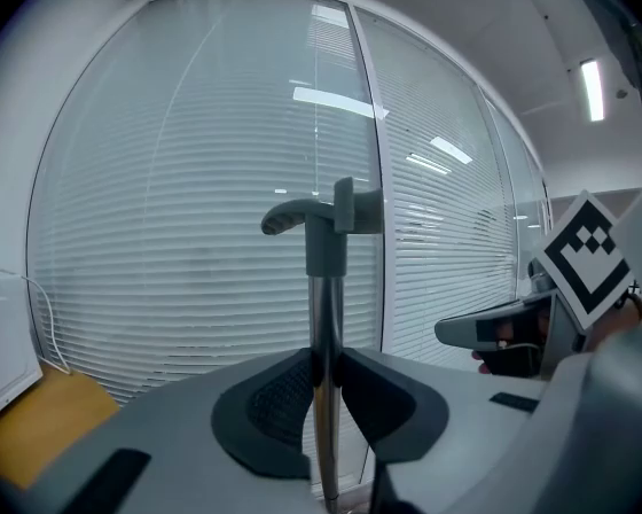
i need the depth for the shaft near (327, 314)
Answer in inches.
About 3.7 inches.
From the viewpoint of this shot, is the spot at pixel (279, 133) under 6 inches away?
No.
Give me the depth of the spot at pixel (258, 204). Answer in inches.
About 12.4 inches.
What's the 3D distance the shaft near (327, 314) to the spot at pixel (298, 364)? Answer in inches.
About 1.2 inches.
Need to know if the spot at pixel (390, 134) is further from the camera than the spot at pixel (325, 392).
Yes.
Let me know the depth of the spot at pixel (367, 278). Answer in inches.
About 14.9 inches.
Do you think the spot at pixel (298, 364) or the spot at pixel (190, 336) is closer to the camera?
The spot at pixel (298, 364).
